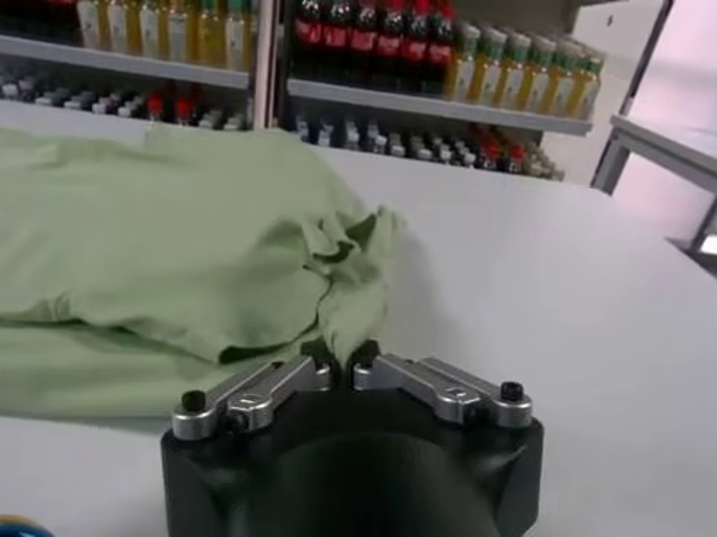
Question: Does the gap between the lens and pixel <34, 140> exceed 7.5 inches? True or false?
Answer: true

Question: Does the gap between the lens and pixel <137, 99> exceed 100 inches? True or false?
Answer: false

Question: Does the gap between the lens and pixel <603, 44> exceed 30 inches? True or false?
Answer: true

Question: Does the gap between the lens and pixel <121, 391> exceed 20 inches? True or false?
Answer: false

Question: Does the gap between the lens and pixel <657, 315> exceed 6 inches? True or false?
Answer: true

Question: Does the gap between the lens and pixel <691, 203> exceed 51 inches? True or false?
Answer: true

